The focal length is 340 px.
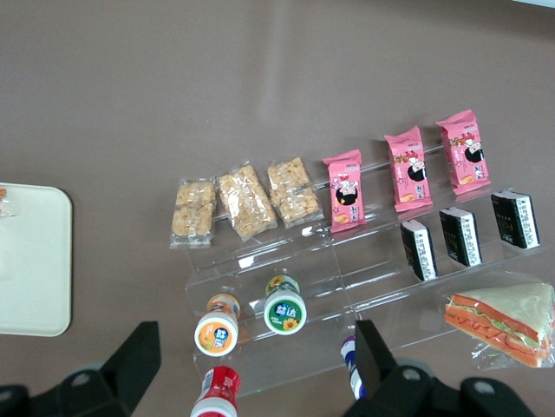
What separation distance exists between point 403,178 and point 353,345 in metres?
0.256

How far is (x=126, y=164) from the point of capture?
0.564 meters

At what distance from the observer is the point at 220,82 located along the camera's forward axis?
1.813 ft

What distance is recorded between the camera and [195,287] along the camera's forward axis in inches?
23.36

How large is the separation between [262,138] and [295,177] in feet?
0.299

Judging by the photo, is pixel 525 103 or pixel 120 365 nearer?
pixel 120 365

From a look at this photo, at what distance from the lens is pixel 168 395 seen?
618 mm

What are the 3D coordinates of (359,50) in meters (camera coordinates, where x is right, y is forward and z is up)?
(0.130, 0.552, 0.263)

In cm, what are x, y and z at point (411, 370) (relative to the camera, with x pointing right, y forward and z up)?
(3.8, 9.6, -4.7)

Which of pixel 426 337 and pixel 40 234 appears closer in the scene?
pixel 40 234

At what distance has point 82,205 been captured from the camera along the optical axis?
1.870 feet

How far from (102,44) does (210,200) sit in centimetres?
30.9

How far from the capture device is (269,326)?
43.5 centimetres

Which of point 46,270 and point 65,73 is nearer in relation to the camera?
point 65,73

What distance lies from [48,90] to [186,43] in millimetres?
243

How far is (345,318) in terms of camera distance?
0.605 meters

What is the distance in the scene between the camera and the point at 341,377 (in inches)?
24.72

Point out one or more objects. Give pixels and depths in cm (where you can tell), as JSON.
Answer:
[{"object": "orange-lidded jar", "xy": [216, 334], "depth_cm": 42.8}, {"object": "clear stepped rack", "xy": [348, 268]}, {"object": "green gum", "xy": [284, 310], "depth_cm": 43.1}]
